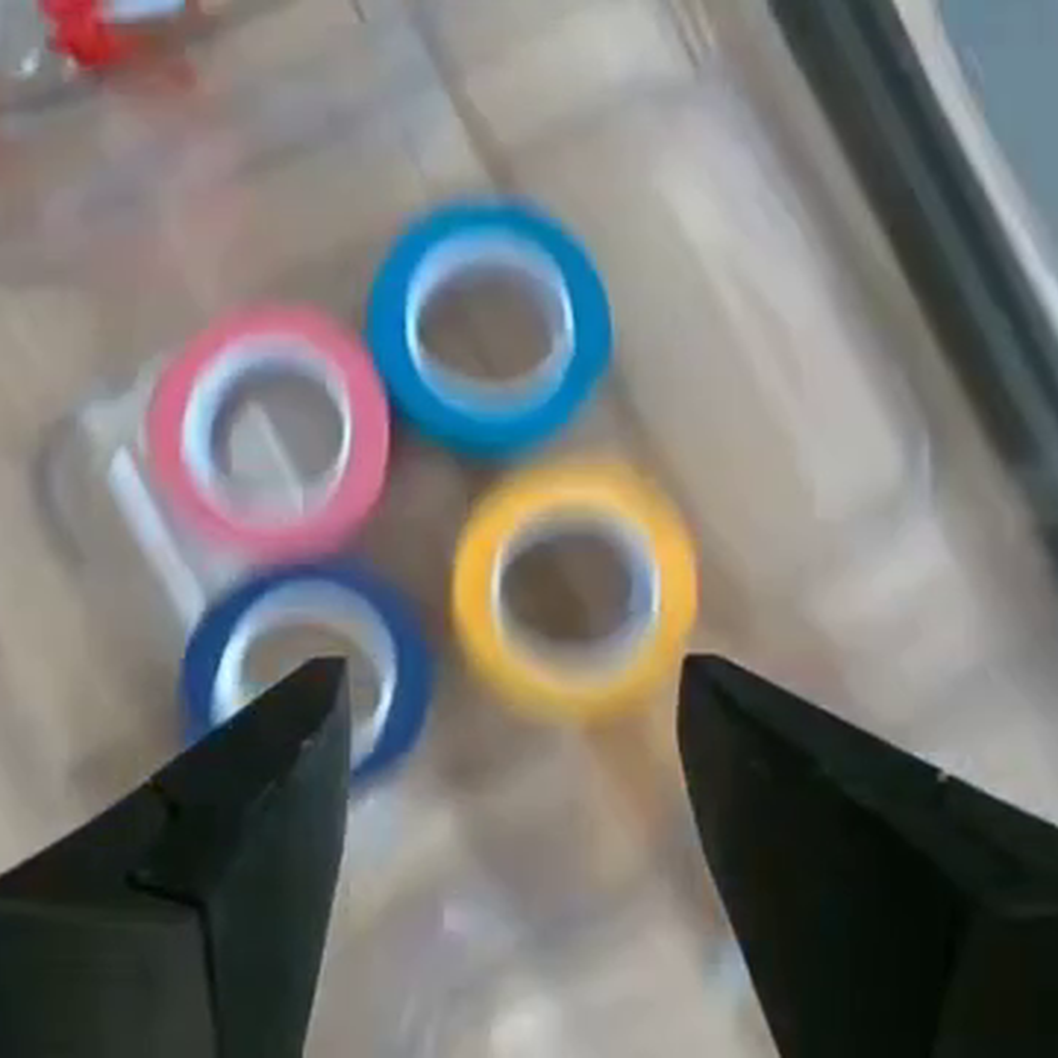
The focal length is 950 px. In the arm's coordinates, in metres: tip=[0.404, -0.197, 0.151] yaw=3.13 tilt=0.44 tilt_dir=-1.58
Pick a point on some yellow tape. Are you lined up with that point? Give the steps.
Yellow tape: at (559, 689)
Where the gripper would land: (479, 643)
Offset right in the picture ≈ 0.020 m
Offset up in the picture ≈ -0.012 m
Picture right, in the arm's axes = (cos(yaw), sin(yaw)) = (cos(3.13), sin(3.13)) = (-1.000, 0.012)
Picture up, in the arm's axes = (-sin(yaw), cos(yaw)) = (-0.012, -1.000)
Move = offset right × picture right + offset up × picture up = 0.020 × (-1.000, 0.012) + (-0.012) × (-0.012, -1.000) = (-0.020, 0.012) m
Target = tip + move = (0.404, -0.197) + (-0.020, 0.012) = (0.384, -0.185) m
Distance to move = √((-0.020)² + 0.012²) = 0.023 m
Lined up (within 0.02 m)? 0.023 ≥ 0.02, so no
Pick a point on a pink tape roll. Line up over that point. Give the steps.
Pink tape roll: at (265, 339)
Where the gripper would land: (479, 643)
Offset right in the picture ≈ -0.054 m
Offset up in the picture ≈ 0.076 m
Picture right, in the arm's axes = (cos(yaw), sin(yaw)) = (cos(3.13), sin(3.13)) = (-1.000, 0.012)
Picture up, in the arm's axes = (-sin(yaw), cos(yaw)) = (-0.012, -1.000)
Move = offset right × picture right + offset up × picture up = -0.054 × (-1.000, 0.012) + 0.076 × (-0.012, -1.000) = (0.053, -0.077) m
Target = tip + move = (0.404, -0.197) + (0.053, -0.077) = (0.457, -0.274) m
Distance to move = √(0.053² + (-0.077)²) = 0.093 m
Lined up already (within 0.02 m)? 0.093 ≥ 0.02, so no
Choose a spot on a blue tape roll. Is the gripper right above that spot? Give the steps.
Blue tape roll: at (489, 421)
Where the gripper would land: (479, 643)
Offset right in the picture ≈ 0.002 m
Offset up in the picture ≈ 0.055 m
Picture right, in the arm's axes = (cos(yaw), sin(yaw)) = (cos(3.13), sin(3.13)) = (-1.000, 0.012)
Picture up, in the arm's axes = (-sin(yaw), cos(yaw)) = (-0.012, -1.000)
Move = offset right × picture right + offset up × picture up = 0.002 × (-1.000, 0.012) + 0.055 × (-0.012, -1.000) = (-0.003, -0.055) m
Target = tip + move = (0.404, -0.197) + (-0.003, -0.055) = (0.401, -0.252) m
Distance to move = √((-0.003)² + (-0.055)²) = 0.055 m
Lined up (within 0.02 m)? 0.055 ≥ 0.02, so no
